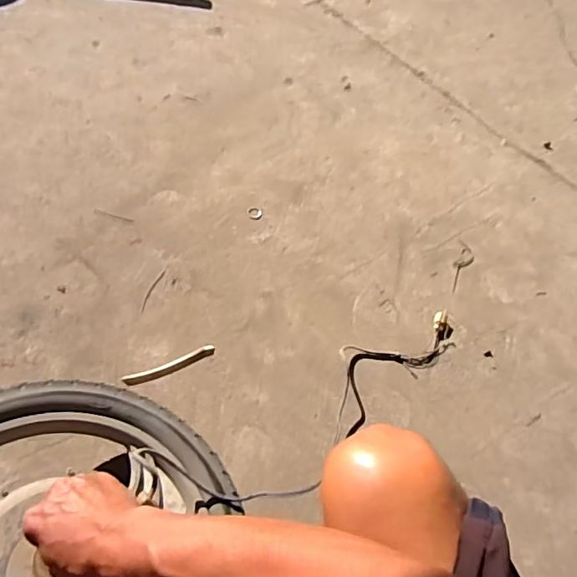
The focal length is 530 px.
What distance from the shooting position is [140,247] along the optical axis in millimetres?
961

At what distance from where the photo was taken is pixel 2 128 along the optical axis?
1.089 meters

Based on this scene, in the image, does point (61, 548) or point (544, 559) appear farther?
point (544, 559)

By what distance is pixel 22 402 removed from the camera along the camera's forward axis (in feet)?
2.152

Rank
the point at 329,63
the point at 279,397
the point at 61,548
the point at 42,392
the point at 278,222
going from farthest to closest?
the point at 329,63
the point at 278,222
the point at 279,397
the point at 42,392
the point at 61,548

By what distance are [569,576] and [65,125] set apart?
119.2cm

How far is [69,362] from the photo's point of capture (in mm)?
829

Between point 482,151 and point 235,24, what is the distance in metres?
0.697

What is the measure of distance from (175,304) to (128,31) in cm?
77.5

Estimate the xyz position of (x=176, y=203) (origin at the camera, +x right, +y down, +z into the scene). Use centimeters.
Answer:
(-21.7, -16.4, 101.6)

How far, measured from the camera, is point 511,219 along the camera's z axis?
108.4cm

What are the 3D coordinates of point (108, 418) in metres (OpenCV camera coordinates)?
(-0.239, 0.173, 0.699)

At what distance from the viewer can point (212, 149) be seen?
1.100 metres

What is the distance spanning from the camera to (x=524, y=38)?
1.374 meters

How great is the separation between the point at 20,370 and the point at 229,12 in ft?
3.403

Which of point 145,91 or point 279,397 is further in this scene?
point 145,91

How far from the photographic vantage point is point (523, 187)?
3.679 ft

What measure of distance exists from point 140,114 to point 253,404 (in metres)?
0.690

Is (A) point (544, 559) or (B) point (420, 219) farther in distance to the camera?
(B) point (420, 219)

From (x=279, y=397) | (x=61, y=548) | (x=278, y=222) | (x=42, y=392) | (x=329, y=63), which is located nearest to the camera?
(x=61, y=548)

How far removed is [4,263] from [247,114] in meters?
0.584

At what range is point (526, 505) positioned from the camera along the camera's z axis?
775mm

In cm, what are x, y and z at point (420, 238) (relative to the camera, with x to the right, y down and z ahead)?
(25.9, -9.8, 103.8)
